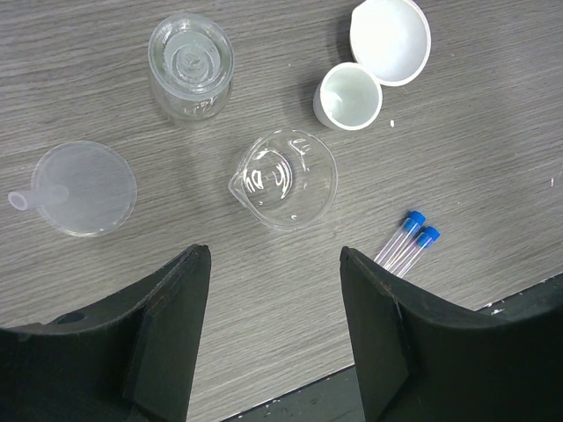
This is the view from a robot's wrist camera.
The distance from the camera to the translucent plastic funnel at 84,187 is 23 cm.
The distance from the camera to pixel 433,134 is 29 cm.
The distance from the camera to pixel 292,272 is 27 cm.
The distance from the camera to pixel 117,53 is 22 cm.
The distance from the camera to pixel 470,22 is 29 cm.
